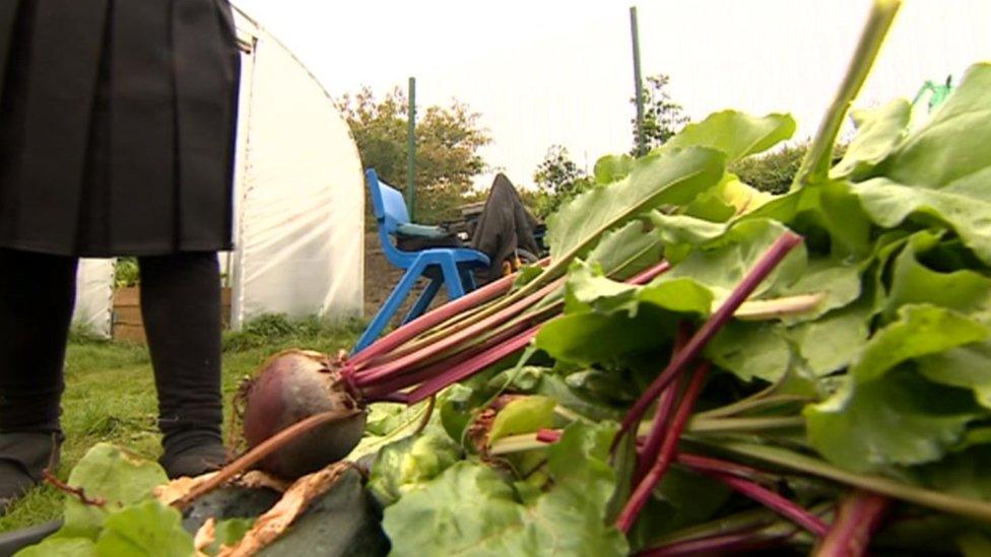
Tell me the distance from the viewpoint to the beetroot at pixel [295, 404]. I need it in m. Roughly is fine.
0.88 m.
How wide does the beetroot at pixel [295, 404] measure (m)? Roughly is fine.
0.08 m.
